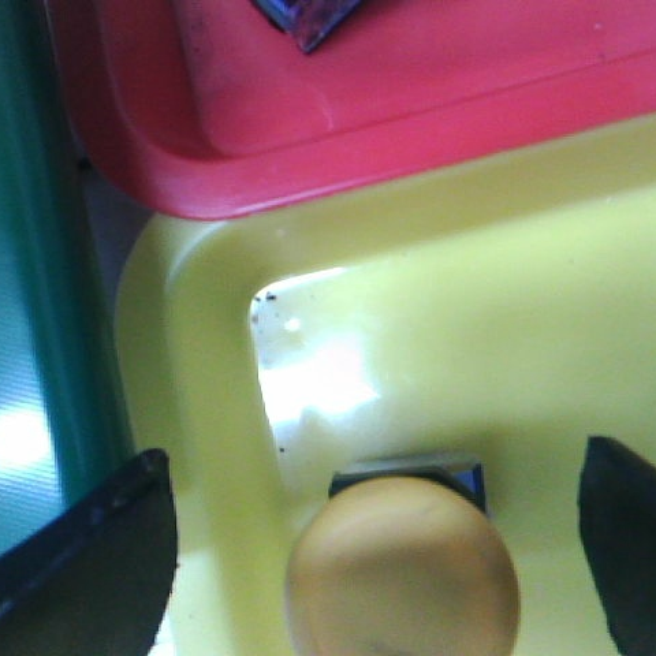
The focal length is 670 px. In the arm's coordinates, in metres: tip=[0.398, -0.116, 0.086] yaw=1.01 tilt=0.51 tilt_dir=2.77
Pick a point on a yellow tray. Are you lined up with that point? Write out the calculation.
Yellow tray: at (509, 306)
Where the gripper would land: (390, 496)
Offset right in the picture ≈ 0.028 m
Offset up in the picture ≈ 0.042 m
Picture right, in the arm's axes = (cos(yaw), sin(yaw)) = (cos(1.01), sin(1.01)) = (0.532, 0.847)
Picture up, in the arm's axes = (-sin(yaw), cos(yaw)) = (-0.847, 0.532)
Move = offset right · picture right + offset up · picture up = 0.028 · (0.532, 0.847) + 0.042 · (-0.847, 0.532) = (-0.021, 0.046) m
New position = tip + move = (0.398, -0.116) + (-0.021, 0.046) = (0.377, -0.070) m
Length of the move = √((-0.021)² + 0.046²) = 0.051 m
Lined up (within 0.02 m)? 0.051 ≥ 0.02, so no
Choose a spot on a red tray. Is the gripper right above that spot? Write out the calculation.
Red tray: at (200, 105)
Where the gripper would land: (390, 496)
Offset right in the picture ≈ -0.059 m
Offset up in the picture ≈ 0.103 m
Picture right, in the arm's axes = (cos(yaw), sin(yaw)) = (cos(1.01), sin(1.01)) = (0.532, 0.847)
Picture up, in the arm's axes = (-sin(yaw), cos(yaw)) = (-0.847, 0.532)
Move = offset right · picture right + offset up · picture up = -0.059 · (0.532, 0.847) + 0.103 · (-0.847, 0.532) = (-0.119, 0.005) m
New position = tip + move = (0.398, -0.116) + (-0.119, 0.005) = (0.279, -0.111) m
Length of the move = √((-0.119)² + 0.005²) = 0.119 m
Lined up (within 0.02 m)? 0.119 ≥ 0.02, so no
